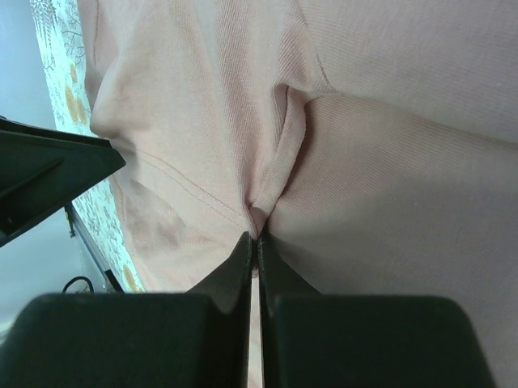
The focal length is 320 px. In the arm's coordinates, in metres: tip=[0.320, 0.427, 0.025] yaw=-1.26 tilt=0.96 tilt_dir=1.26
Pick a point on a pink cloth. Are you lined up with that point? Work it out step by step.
Pink cloth: at (351, 124)
Going straight down, the gripper lands at: (256, 238)
Gap right in the image ≈ 0.045 m
Gap up in the image ≈ 0.057 m
Image right, in the arm's axes = (cos(yaw), sin(yaw)) = (cos(-1.26), sin(-1.26)) = (0.306, -0.952)
Image up, in the arm's axes = (-sin(yaw), cos(yaw)) = (0.952, 0.306)
Move = gap right × image right + gap up × image up = 0.045 × (0.306, -0.952) + 0.057 × (0.952, 0.306) = (0.068, -0.025) m
Target = tip + move = (0.320, 0.427) + (0.068, -0.025) = (0.388, 0.402) m
Length of the move = √(0.068² + (-0.025)²) = 0.072 m
Lined up (within 0.02 m)? 0.072 ≥ 0.02, so no
